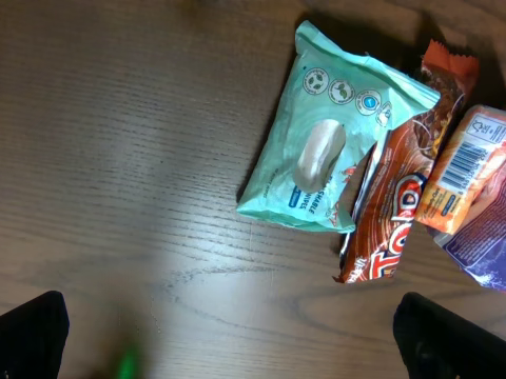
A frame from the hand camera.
How much lateral travel brings the tool tip in line with the purple packet at pixel (505, 247)?

17.0cm to the right

If we only count the gripper's forward direction, how far is the purple packet at pixel (505, 247) from the fingertips?

10.1cm

